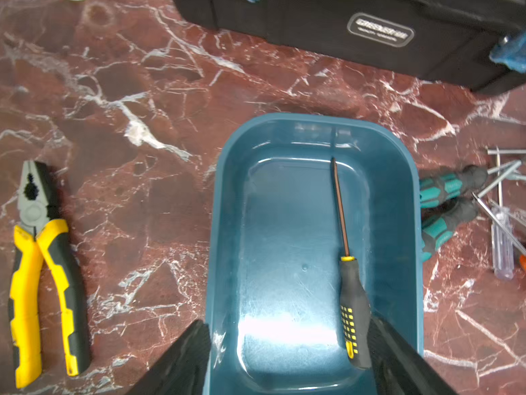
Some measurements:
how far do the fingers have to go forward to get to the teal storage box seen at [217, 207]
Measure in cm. 8.3
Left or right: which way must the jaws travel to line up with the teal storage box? left
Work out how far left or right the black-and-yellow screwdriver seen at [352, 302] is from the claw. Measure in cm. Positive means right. 6.0
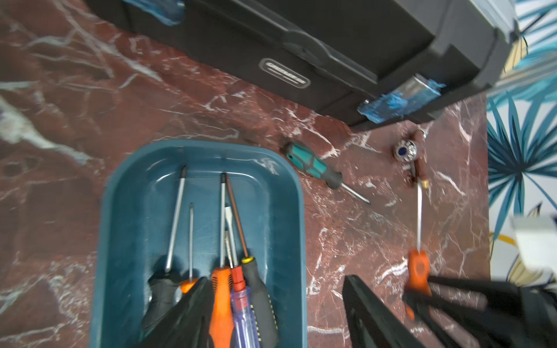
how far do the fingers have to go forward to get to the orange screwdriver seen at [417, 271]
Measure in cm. 7.2
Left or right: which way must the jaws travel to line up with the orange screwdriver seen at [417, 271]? right
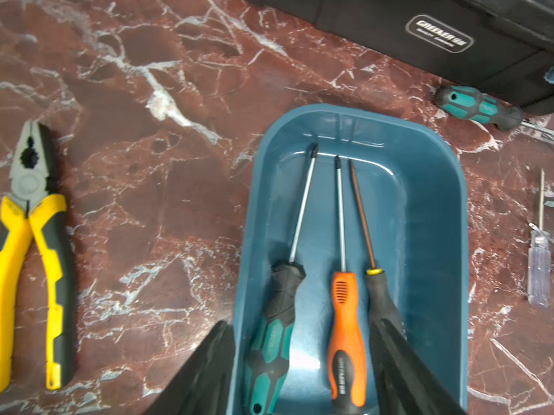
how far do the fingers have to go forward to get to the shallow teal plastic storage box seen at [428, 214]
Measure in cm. 13.2
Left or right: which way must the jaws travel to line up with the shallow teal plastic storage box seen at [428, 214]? right
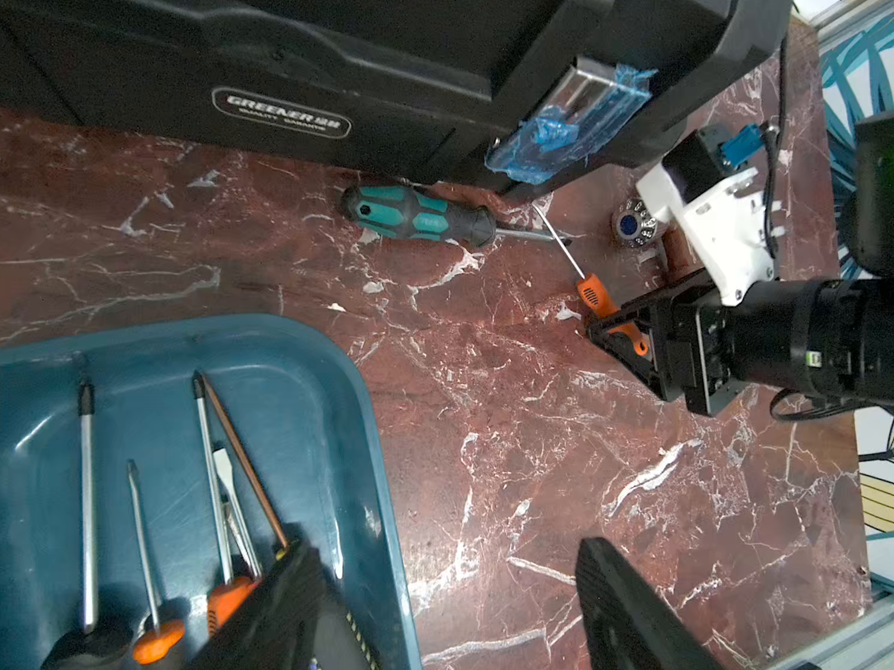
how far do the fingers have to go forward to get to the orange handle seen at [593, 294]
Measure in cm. 23.8
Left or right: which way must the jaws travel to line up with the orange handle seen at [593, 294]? right
